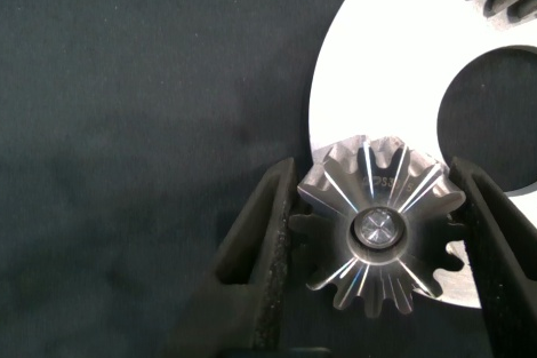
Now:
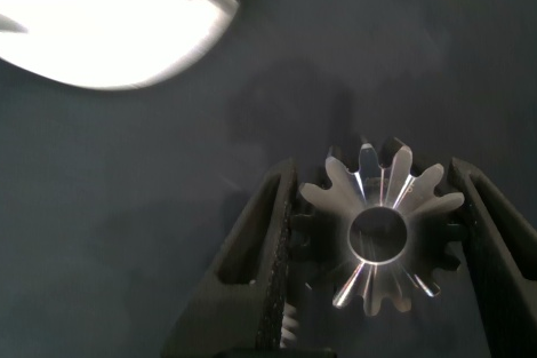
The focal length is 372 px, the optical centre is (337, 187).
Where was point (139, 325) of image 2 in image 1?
out of view
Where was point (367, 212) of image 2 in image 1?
moved
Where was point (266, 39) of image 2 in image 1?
out of view
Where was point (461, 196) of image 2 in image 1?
on the gripper
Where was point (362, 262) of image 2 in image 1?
moved
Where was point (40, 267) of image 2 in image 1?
out of view
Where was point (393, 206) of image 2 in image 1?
moved
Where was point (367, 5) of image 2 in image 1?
out of view
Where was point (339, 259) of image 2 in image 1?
moved
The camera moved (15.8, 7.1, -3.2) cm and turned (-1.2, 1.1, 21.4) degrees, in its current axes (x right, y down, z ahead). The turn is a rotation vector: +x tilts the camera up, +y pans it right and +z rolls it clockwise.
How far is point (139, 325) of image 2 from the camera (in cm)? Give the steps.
In image 1: out of view, so can't triangulate
Estimated depth ~ 21.1 cm
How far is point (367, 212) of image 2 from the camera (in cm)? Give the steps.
In image 1: it moved, so can't triangulate
Estimated depth ~ 10.1 cm
